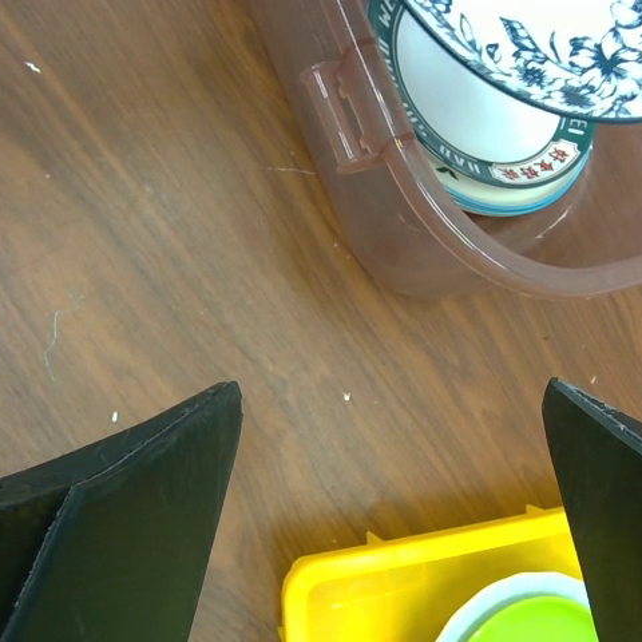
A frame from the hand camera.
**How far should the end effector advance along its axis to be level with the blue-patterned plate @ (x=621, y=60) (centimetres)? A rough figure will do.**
Looks like 14 cm.

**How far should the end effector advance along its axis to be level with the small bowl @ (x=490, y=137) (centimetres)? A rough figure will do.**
Looks like 27 cm.

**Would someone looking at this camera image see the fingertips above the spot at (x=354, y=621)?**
Yes.

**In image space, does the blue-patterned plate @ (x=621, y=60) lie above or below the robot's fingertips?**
In the 2D image, the blue-patterned plate @ (x=621, y=60) is above the robot's fingertips.

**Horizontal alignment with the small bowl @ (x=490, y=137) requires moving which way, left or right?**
The small bowl @ (x=490, y=137)? right.

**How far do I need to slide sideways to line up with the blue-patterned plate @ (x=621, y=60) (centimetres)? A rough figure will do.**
Something like 9 cm right.

